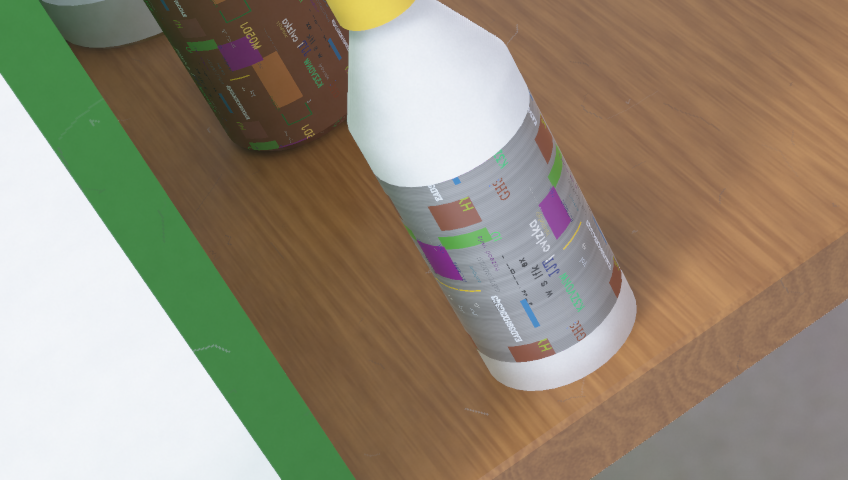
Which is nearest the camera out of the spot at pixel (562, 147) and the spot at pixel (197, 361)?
The spot at pixel (562, 147)
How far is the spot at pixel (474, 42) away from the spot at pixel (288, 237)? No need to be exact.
22 cm
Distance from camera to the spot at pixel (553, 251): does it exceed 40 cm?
Yes
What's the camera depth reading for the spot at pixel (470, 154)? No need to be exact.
73 cm
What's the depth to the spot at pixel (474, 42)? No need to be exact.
73 cm
